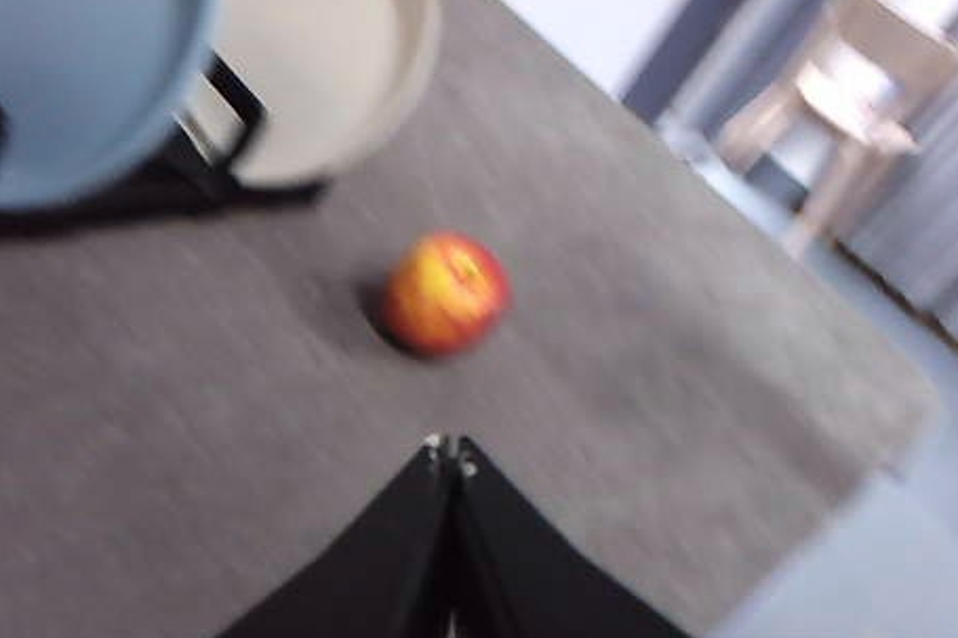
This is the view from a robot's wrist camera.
**Grasp planning: width of the apple?
A) 2.6 inches B) 0.8 inches C) 1.5 inches D) 4.7 inches**
A) 2.6 inches

**camera to the blue plate distance pls
A) 30.3 inches B) 12.3 inches C) 19.3 inches D) 7.8 inches**
C) 19.3 inches

**Determine the distance from the apple @ 445,297 to the blue plate @ 89,53.
A) 20.8 inches B) 13.7 inches C) 31.7 inches D) 9.0 inches**
D) 9.0 inches

